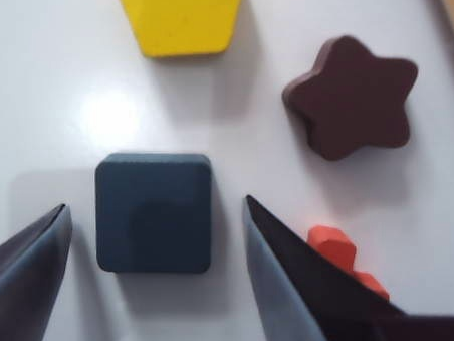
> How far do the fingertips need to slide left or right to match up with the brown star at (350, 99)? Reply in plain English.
The sideways correction needed to align the end effector with the brown star at (350, 99) is 5.3 cm to the right.
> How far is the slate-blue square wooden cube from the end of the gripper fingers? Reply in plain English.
The straight-line distance between the gripper tips and the slate-blue square wooden cube is 1.2 cm.
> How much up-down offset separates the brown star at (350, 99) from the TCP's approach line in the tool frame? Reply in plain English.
The vertical component of the brown star at (350, 99)'s offset from the gripper axis, in the wrist image, is 3.7 cm up.
